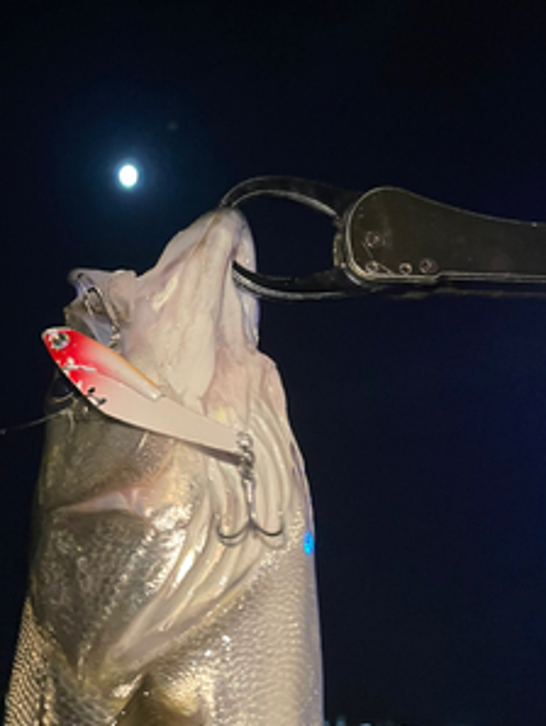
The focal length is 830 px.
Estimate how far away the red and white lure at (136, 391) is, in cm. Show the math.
Endpoints: (42, 334), (243, 460)
Physical size ≈ 7.3 cm
Size in pixels = √((243 - 42)² + (460 - 334)²) = 237 px
Distance from the camera = focal length · physical size / size in pixels = 830 · 7.3 / 237 = 25.6 cm
